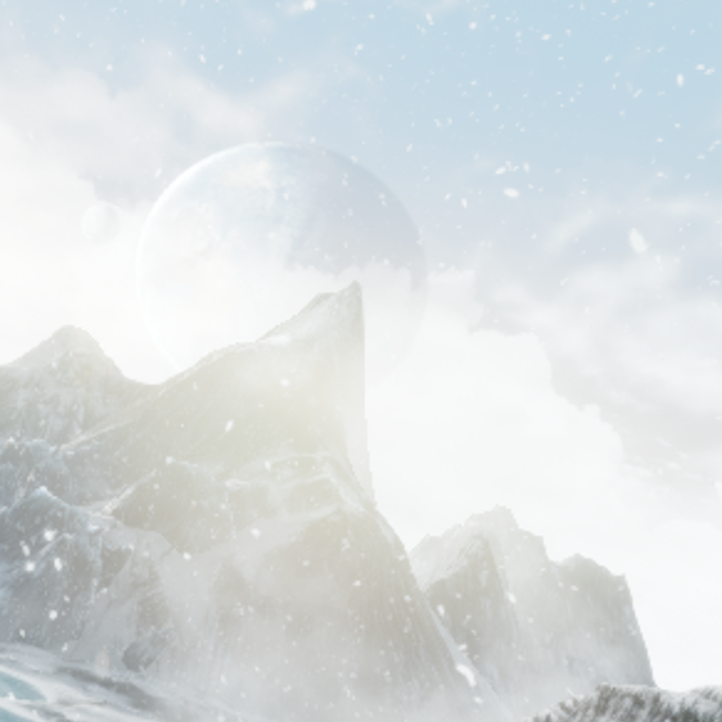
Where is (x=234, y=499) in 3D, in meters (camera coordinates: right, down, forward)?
(-7.23, 7.78, 42.70)

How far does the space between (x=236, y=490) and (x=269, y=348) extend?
80.3 feet

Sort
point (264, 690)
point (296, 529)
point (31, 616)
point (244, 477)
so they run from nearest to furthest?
point (31, 616)
point (264, 690)
point (296, 529)
point (244, 477)

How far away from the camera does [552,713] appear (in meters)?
16.3

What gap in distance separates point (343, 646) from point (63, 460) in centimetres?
2471

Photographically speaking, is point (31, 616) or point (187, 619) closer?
point (31, 616)

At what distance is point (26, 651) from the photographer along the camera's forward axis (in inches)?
1012

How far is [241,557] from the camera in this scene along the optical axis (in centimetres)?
3814

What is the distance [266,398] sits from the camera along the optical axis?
200ft

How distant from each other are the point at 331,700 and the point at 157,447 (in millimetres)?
26355

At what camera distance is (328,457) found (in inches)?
2020

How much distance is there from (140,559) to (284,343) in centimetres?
3373

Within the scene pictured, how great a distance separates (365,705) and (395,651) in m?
3.67

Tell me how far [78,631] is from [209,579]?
7.46 metres

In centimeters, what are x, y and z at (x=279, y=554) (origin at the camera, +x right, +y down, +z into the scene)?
(-440, 974, 3916)

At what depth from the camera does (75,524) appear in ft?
111

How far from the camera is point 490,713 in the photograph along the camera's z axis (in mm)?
44366

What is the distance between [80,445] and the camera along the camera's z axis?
180 feet

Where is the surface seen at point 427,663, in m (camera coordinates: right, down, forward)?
(2.62, 14.25, 38.40)

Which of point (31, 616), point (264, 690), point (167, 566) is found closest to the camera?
point (31, 616)

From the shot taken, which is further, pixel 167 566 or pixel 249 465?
pixel 249 465

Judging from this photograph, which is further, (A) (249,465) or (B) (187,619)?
(A) (249,465)

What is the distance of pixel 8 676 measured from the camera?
21.4 meters
